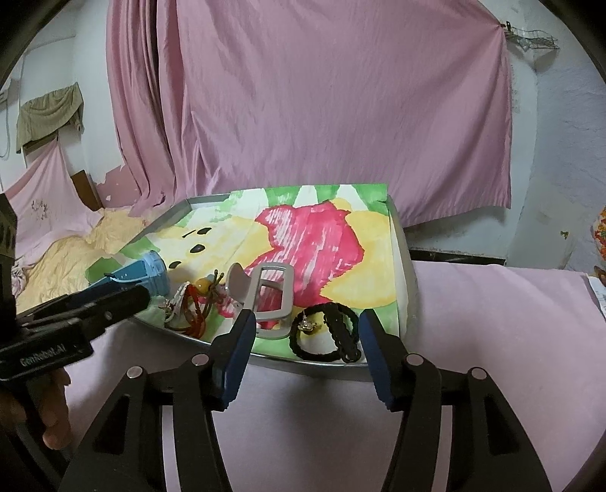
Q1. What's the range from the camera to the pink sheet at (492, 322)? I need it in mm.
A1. 151

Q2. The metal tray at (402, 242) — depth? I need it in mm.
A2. 212

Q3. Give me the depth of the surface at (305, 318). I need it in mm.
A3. 179

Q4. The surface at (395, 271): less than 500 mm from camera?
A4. yes

